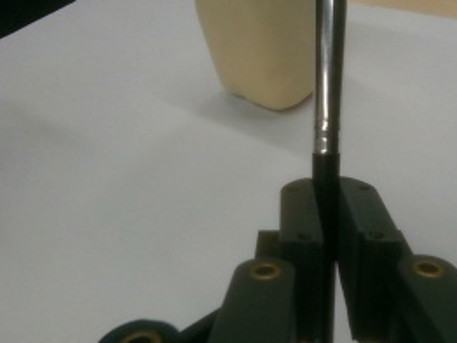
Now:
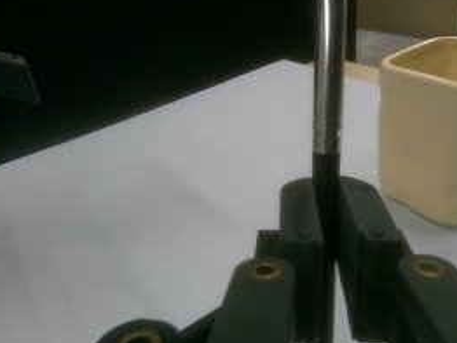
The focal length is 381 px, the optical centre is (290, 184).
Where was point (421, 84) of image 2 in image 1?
out of view
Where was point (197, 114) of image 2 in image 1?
[46, 40]
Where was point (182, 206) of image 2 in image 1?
[32, 137]
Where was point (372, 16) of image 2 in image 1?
out of view
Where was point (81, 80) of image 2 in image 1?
out of view
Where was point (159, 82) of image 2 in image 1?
[10, 12]
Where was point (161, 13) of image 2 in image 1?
out of view
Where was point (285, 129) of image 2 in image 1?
[139, 44]
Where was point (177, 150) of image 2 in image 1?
[24, 82]
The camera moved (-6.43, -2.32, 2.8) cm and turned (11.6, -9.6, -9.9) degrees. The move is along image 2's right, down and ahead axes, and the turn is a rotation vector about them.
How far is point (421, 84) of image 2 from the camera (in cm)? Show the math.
Match in image 1: out of view, so can't triangulate
Depth ≈ 22.8 cm
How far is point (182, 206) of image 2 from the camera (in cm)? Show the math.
Match in image 1: (32, 137)
Lens distortion: small
With the camera's turn undone = (32, 137) rotated by (-11.6, 9.6, 9.9) degrees = (123, 181)
Shift in x = 123 - 182 = -59 px
Pixels from centre = 123 - 290 = -167 px
Depth = (focal length × move right - pixels from centre × move ahead) / shift = (381 × (-6.43) - (-167) × 2.8) / (-59) = (-2449.83 - (-467.6)) / (-59) = -1982.23 / (-59) = 33.6 cm
